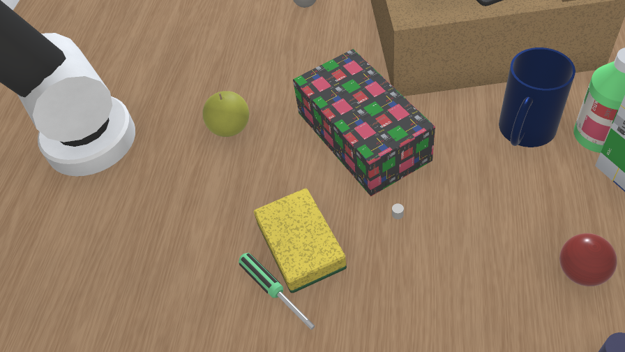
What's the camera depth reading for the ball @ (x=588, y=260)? 0.64 m.
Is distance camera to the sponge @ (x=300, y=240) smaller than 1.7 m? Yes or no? Yes.
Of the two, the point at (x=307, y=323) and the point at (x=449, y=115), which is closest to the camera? The point at (x=307, y=323).
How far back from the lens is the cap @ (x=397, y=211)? 0.74 m.
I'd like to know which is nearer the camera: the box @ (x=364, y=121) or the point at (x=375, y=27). The box @ (x=364, y=121).
